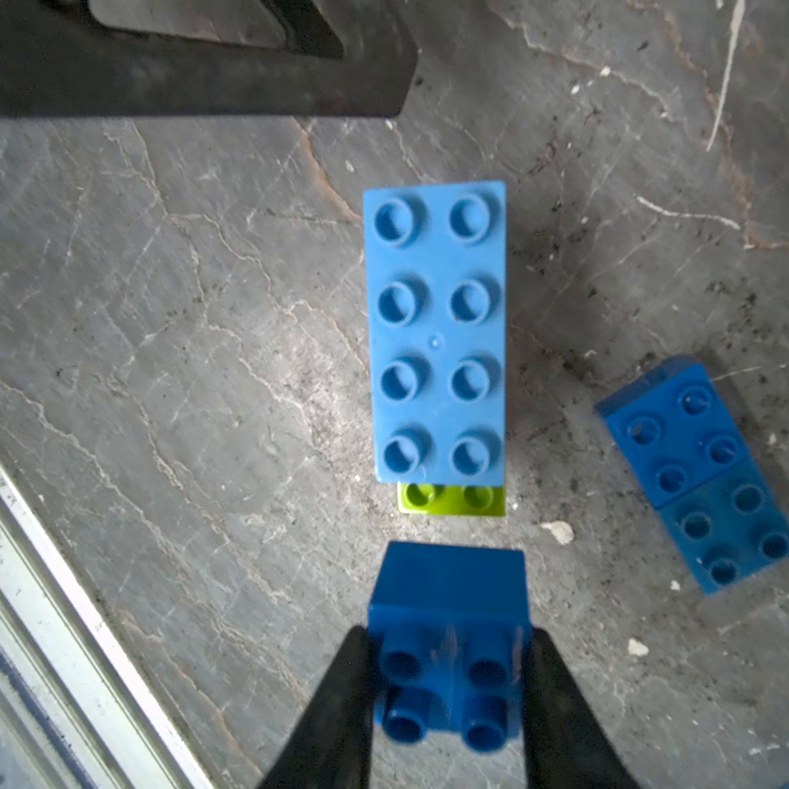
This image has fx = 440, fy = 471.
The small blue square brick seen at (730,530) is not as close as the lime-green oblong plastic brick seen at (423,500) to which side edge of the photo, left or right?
left
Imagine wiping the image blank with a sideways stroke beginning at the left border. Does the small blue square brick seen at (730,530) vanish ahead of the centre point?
no
